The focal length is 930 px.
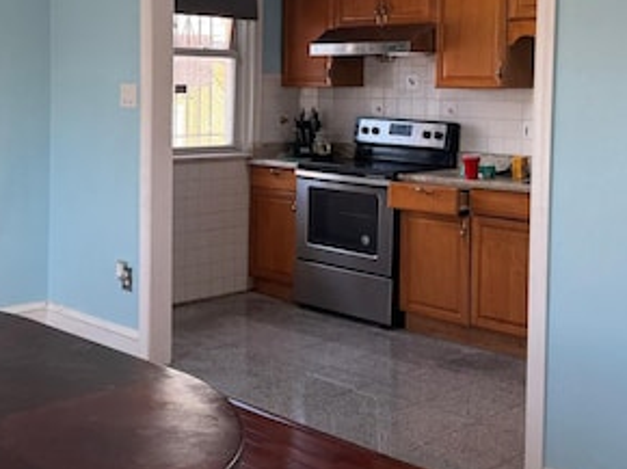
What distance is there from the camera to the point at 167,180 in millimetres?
4309

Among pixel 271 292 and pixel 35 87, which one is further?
pixel 271 292

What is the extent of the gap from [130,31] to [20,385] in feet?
8.75

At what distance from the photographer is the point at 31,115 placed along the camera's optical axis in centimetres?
460

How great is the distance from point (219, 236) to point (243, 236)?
0.69ft

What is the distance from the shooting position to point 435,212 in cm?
497

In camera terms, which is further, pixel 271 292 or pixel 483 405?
pixel 271 292

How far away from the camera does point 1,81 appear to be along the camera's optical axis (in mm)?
4442

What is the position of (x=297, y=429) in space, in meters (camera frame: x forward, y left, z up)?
(3.72, 0.07, -0.75)

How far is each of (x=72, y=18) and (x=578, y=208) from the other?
108 inches

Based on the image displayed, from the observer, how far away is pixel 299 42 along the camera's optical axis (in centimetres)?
590

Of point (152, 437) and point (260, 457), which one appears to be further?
point (260, 457)

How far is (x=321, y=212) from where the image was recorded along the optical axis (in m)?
5.47

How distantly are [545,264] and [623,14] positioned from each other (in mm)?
800

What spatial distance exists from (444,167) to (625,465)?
279 centimetres

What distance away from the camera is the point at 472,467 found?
3.45m

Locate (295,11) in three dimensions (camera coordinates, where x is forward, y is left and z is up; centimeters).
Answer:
(589, 12, 144)

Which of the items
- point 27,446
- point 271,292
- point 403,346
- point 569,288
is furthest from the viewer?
point 271,292

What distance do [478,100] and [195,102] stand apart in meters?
1.69

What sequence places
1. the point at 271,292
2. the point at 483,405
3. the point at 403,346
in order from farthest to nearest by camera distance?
the point at 271,292 → the point at 403,346 → the point at 483,405

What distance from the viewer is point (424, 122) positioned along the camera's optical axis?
5589 millimetres

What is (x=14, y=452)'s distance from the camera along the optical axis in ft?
5.15

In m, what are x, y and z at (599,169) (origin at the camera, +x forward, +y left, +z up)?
(2.87, -0.85, 0.20)
